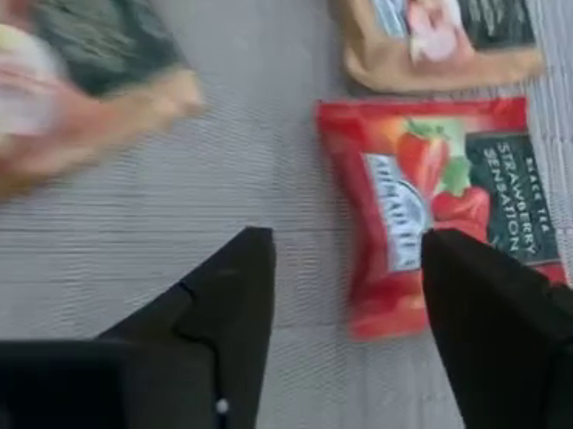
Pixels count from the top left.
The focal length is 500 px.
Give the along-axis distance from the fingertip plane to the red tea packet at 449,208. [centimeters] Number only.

3.0

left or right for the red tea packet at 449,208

right

